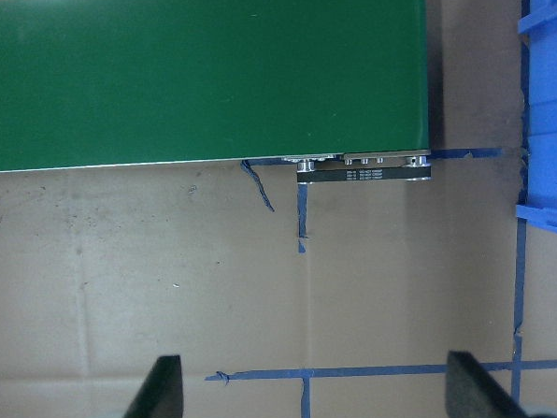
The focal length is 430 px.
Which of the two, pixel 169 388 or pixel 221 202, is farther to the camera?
pixel 221 202

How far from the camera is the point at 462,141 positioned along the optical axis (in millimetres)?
451

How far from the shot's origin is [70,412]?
49.4 cm

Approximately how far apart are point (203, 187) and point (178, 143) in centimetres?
8.3

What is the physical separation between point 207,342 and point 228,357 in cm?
2.8

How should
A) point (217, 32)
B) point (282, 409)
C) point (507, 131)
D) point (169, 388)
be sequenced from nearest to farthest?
point (169, 388) < point (217, 32) < point (507, 131) < point (282, 409)

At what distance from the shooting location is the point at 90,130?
38.8cm

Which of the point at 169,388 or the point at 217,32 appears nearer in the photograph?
the point at 169,388

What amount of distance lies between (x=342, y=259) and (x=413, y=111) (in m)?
0.173

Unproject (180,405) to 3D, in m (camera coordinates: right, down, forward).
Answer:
(-0.033, 0.066, 0.146)

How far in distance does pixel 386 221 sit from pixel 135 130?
26.9 cm

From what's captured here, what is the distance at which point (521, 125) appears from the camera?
44.8 centimetres

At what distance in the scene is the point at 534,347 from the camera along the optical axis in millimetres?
477

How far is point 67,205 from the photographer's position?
18.33 inches

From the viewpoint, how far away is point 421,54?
37.8cm

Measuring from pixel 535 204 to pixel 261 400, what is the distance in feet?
1.187

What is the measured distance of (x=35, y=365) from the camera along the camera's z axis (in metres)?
0.488

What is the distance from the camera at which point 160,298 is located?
0.477m

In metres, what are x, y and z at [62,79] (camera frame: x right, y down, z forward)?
(-0.192, -0.116, 0.384)

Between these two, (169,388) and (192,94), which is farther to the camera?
(192,94)

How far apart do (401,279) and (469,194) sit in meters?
0.116

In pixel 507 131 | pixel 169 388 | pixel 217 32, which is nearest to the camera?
pixel 169 388

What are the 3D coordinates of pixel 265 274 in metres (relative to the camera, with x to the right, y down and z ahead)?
(-0.014, 0.071, 0.472)
